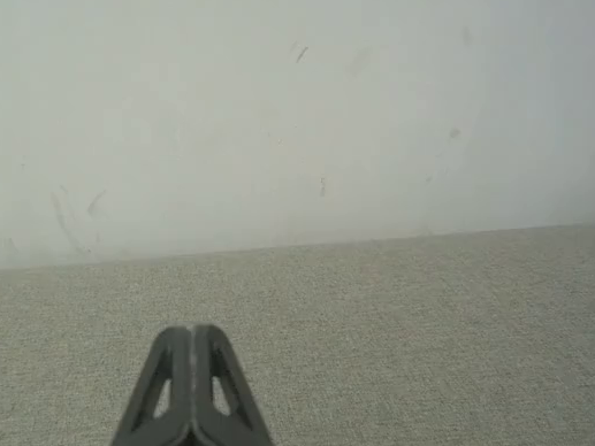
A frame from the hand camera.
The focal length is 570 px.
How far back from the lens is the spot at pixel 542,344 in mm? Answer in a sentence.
It's 345 mm away.
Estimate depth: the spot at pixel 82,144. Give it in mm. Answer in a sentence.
That's 493 mm.
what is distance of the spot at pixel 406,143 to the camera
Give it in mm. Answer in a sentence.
It's about 564 mm away.
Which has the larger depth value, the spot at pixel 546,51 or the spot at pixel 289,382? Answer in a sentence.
I think the spot at pixel 546,51.
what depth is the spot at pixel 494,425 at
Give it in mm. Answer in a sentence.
The spot at pixel 494,425 sits about 284 mm away.
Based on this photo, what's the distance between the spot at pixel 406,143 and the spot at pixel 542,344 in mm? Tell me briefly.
266 mm
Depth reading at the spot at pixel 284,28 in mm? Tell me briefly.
Looks like 483 mm.
